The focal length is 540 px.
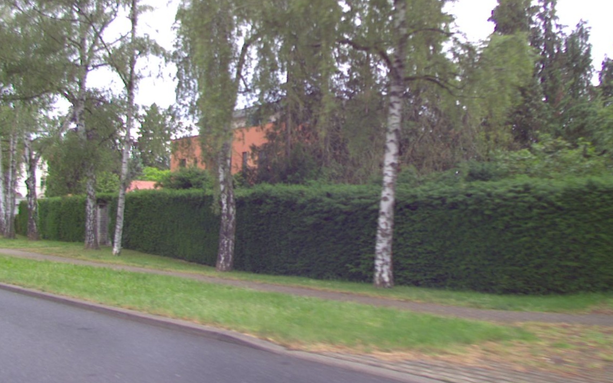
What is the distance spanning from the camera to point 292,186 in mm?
19957

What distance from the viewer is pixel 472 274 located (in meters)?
13.1

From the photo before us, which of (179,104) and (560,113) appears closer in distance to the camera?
(179,104)

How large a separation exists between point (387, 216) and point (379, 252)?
2.26m

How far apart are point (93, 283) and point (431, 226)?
8.05 metres

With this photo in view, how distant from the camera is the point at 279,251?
17.3m

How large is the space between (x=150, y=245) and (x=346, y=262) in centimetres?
1072

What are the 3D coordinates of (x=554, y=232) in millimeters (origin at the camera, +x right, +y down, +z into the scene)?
(5481, 890, 11818)

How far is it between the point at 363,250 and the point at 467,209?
321 cm

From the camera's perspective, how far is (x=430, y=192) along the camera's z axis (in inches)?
584

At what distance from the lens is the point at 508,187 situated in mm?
12824

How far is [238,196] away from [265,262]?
2.36 metres

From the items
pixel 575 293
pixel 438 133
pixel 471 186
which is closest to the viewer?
pixel 575 293

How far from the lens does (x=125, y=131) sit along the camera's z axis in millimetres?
22350

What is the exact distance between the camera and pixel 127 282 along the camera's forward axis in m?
11.0

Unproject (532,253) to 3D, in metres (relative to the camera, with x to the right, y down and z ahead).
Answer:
(5.11, 1.38, 12.13)

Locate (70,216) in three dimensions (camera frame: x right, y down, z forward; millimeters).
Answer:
(-13373, 1363, 30409)

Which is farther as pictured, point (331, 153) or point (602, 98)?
point (602, 98)

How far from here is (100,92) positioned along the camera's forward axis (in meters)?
24.0

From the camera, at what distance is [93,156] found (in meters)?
21.4

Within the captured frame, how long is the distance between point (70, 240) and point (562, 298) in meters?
27.0

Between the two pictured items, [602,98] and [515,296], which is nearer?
[515,296]

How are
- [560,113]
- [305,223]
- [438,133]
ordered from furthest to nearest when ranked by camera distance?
[560,113] > [438,133] > [305,223]
